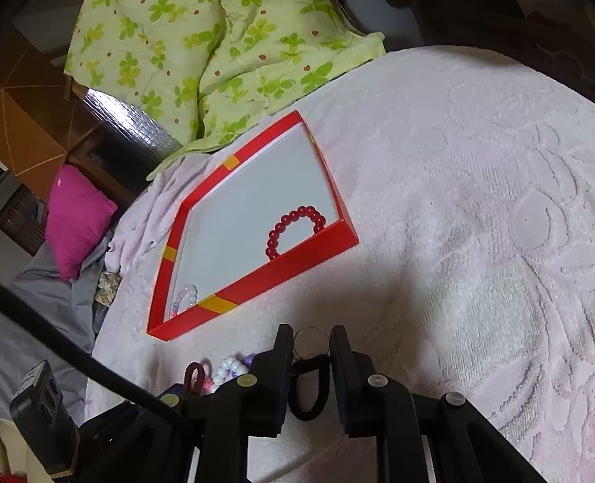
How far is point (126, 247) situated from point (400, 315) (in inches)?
29.08

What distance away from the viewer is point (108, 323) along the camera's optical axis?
1.748ft

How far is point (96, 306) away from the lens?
0.61m

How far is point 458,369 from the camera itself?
0.10 meters

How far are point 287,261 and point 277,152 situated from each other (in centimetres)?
22.5

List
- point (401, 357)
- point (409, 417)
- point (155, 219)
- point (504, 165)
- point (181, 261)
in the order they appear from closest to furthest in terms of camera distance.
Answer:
point (409, 417) → point (401, 357) → point (504, 165) → point (181, 261) → point (155, 219)

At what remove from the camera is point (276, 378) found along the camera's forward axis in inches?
3.15

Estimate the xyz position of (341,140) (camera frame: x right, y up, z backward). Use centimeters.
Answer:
(5.2, 12.5, -29.5)

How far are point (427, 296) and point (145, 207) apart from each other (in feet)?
2.17

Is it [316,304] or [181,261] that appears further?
[181,261]

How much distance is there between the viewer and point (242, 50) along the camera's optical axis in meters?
0.63

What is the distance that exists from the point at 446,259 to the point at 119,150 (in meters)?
1.25

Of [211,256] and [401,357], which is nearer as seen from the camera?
[401,357]

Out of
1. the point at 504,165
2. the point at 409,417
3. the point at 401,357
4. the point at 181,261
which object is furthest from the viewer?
the point at 181,261

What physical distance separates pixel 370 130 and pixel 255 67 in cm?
57.4

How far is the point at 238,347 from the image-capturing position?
20.4cm

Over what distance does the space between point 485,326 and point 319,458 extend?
0.407ft

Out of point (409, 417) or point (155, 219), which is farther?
point (155, 219)

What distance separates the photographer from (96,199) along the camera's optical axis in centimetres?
70.1

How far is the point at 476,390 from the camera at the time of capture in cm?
9.1

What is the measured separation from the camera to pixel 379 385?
0.233 ft

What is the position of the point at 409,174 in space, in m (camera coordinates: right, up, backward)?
(0.099, 0.062, -0.209)

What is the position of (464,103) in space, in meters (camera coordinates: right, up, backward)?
(0.188, 0.165, -0.217)
